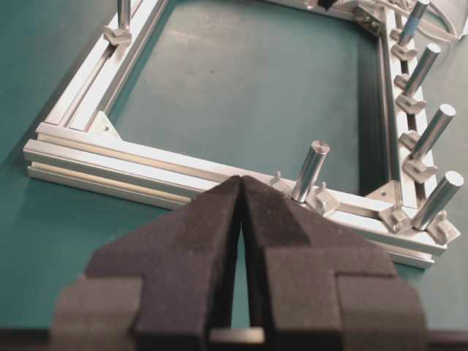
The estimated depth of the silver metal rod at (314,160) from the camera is thirty centimetres.
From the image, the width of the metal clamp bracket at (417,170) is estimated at two centimetres.
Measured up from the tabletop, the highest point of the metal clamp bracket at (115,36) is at four centimetres.
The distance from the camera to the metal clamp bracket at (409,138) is thirty-nine centimetres.
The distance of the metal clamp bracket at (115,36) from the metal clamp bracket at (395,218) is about twenty-eight centimetres.
